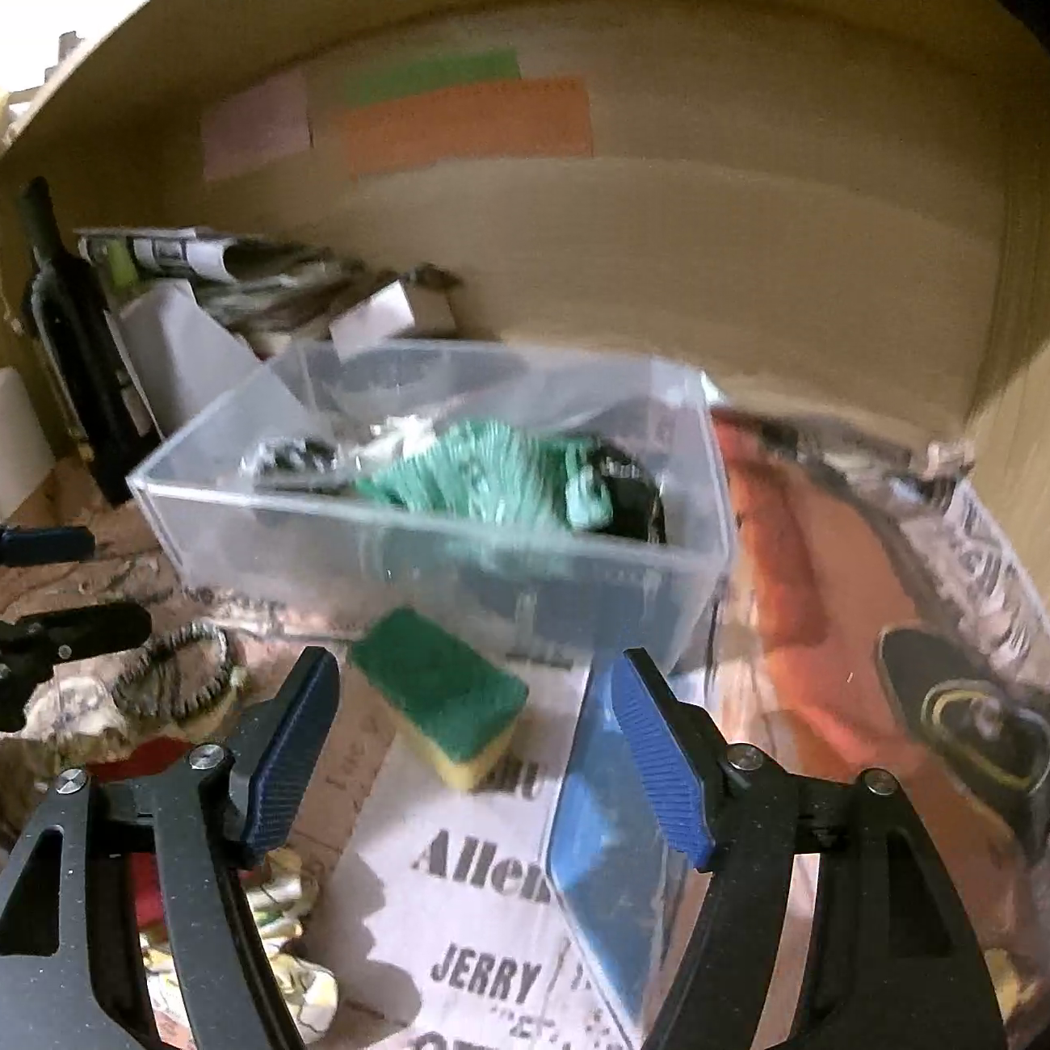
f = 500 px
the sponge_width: 3.6 cm.
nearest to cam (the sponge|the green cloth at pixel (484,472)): The sponge.
